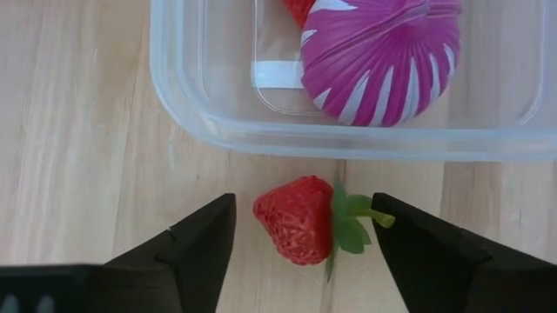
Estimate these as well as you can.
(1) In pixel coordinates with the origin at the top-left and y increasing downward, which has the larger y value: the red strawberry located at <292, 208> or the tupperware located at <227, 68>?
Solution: the red strawberry
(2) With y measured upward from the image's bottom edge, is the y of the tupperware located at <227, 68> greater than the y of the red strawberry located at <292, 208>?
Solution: yes
